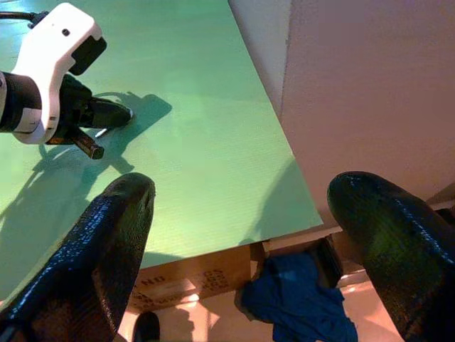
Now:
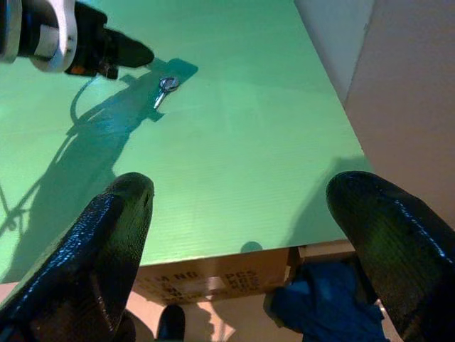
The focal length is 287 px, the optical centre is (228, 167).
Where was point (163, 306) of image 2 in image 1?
[136, 314]
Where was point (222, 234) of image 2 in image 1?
[182, 237]
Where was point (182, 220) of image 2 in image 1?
hidden
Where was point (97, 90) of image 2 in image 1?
hidden
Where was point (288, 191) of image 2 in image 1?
[239, 193]
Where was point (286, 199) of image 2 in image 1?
[238, 201]
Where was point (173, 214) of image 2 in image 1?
hidden
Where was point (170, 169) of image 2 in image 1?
hidden
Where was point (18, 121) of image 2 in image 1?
out of view
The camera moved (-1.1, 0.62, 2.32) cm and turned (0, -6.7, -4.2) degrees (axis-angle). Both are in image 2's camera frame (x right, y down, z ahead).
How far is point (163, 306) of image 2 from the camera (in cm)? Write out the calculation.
Same point in image 1: (136, 314)
Lens distortion: small
With the camera's turn undone = (136, 314) rotated by (0, 6.7, 4.2) degrees = (162, 304)
Shift in y = 304 - 306 = -2 px, too small to triangulate
Estimated depth ≈ 75.6 cm
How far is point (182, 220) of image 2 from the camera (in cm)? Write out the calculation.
Same point in image 1: hidden, so can't triangulate
Estimated depth ≈ 24.8 cm
